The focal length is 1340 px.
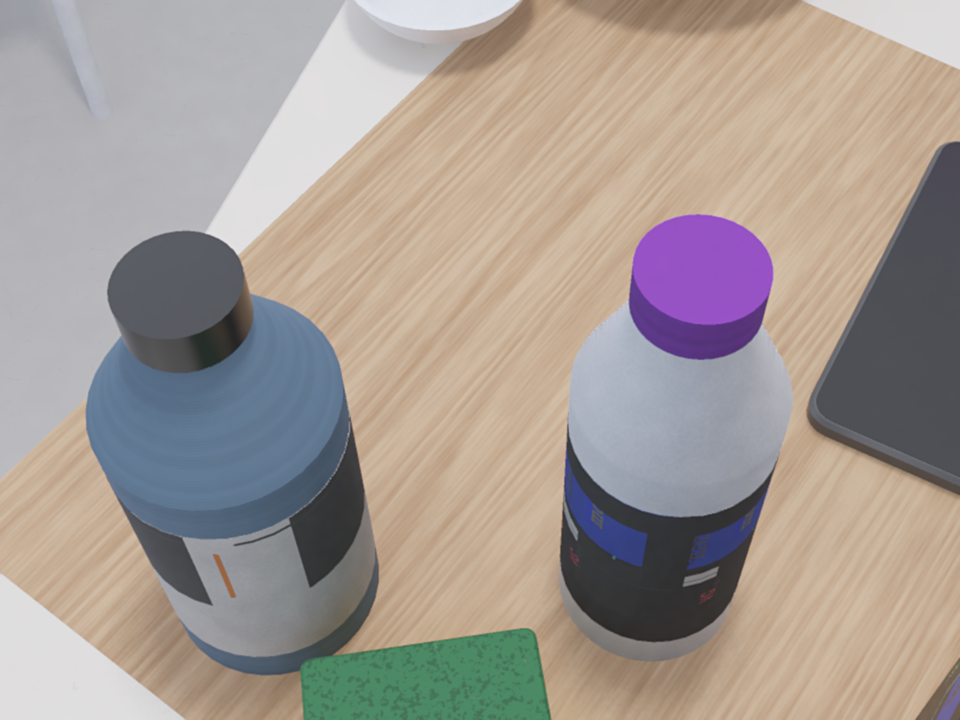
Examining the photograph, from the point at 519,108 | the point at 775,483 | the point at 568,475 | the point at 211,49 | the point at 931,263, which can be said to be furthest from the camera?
the point at 211,49

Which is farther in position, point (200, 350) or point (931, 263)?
point (931, 263)

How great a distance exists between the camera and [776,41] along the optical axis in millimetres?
548

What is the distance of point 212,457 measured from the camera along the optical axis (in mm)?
309

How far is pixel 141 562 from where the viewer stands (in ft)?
1.39

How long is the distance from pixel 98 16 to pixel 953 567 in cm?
177.9

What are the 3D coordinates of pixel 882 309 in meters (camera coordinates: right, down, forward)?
(0.138, -0.017, 0.461)

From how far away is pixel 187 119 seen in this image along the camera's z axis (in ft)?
6.00

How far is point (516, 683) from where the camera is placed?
36.7 cm

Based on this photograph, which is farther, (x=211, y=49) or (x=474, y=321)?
(x=211, y=49)

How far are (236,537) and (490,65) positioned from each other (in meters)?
0.28

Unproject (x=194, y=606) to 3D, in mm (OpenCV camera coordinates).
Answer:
(-78, 67, 367)

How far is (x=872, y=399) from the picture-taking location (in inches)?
17.35

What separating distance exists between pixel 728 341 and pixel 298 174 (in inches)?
10.54

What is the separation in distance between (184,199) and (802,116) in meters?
1.33

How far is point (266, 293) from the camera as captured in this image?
0.48 meters

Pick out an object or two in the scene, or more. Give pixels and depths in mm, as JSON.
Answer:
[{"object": "bottle", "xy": [672, 442], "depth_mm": 305}]

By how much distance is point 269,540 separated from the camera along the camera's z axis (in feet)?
1.09
